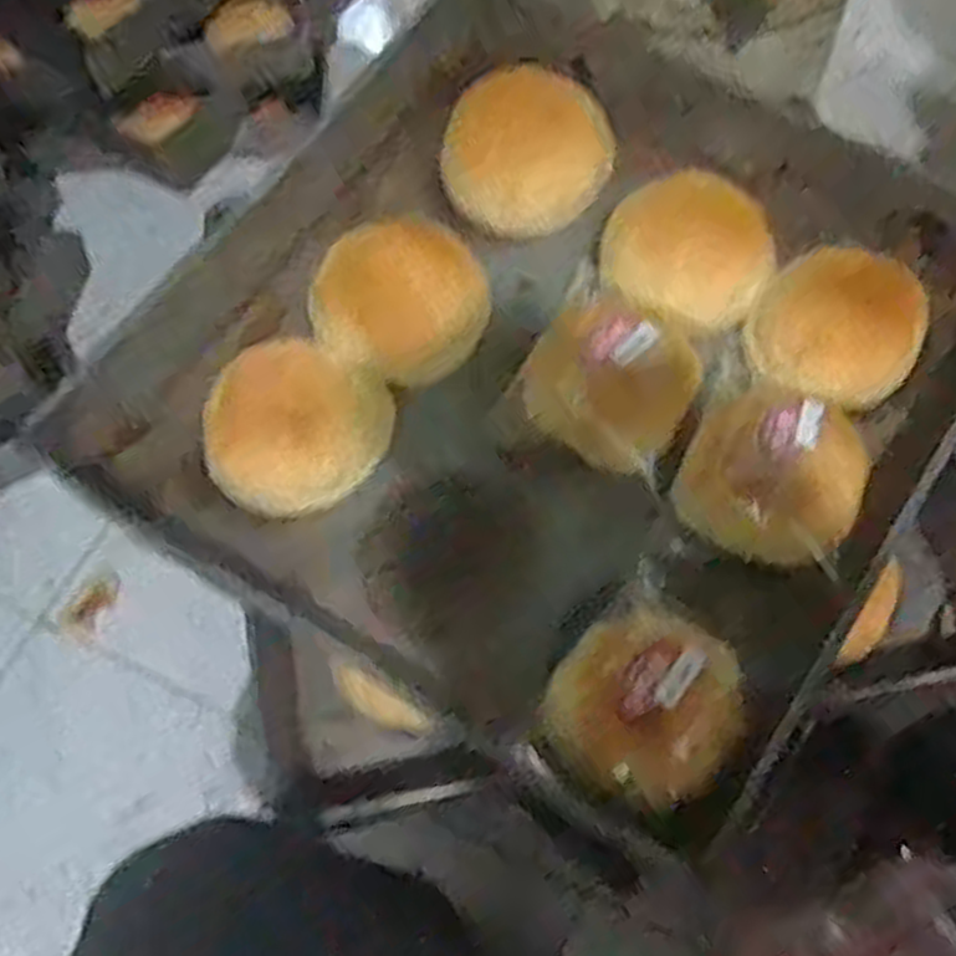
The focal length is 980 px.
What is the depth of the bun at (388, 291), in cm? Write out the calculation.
Edges: (307, 301), (491, 301)
True size ≈ 10.7 cm
Apparent size = 491 - 307 = 184 px
Distance from the camera = focal length · true size / apparent size = 980 · 10.7 / 184 = 57.0 cm
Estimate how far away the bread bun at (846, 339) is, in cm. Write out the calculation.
Edges: (762, 295), (921, 352)
True size ≈ 9.6 cm
Apparent size = √((921 - 762)² + (352 - 295)²) = 169 px
Distance from the camera = focal length · true size / apparent size = 980 · 9.6 / 169 = 55.7 cm
